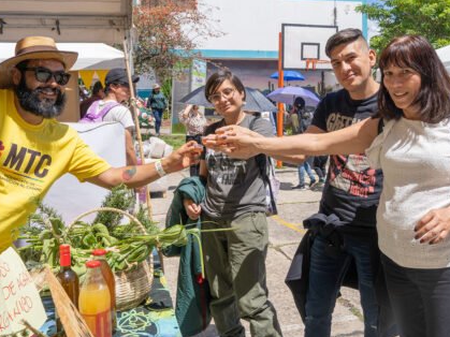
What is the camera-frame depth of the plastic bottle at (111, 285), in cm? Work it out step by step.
Opposite edges: (94, 249), (115, 332)
True span parallel to the image plane ≈ 31.1 cm
Span in the image = √((115 - 94)² + (332 - 249)²) = 86 px
Focal length ≈ 450 px
Depth = focal length × true span / span in the image = 450 × 31.1 / 86 = 162.7 cm
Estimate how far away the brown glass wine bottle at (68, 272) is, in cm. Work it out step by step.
Opposite edges: (61, 244), (77, 307)
True span parallel to the image plane ≈ 22.7 cm
Span in the image = √((77 - 61)² + (307 - 244)²) = 65 px
Depth = focal length × true span / span in the image = 450 × 22.7 / 65 = 157.2 cm
